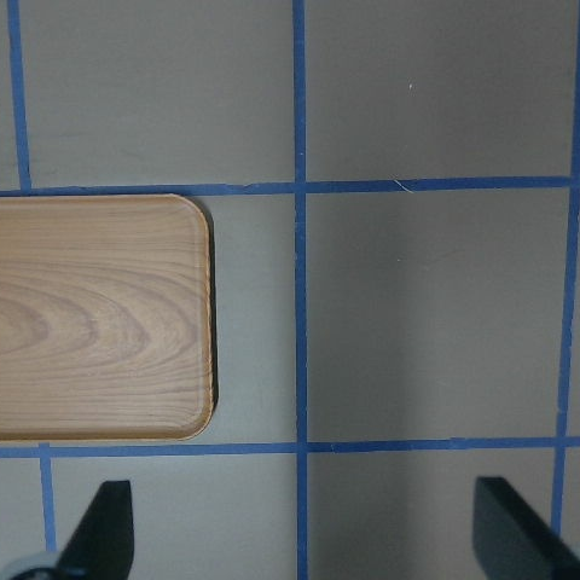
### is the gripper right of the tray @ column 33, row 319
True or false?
True.

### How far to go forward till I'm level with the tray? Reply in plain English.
350 mm along the approach axis.

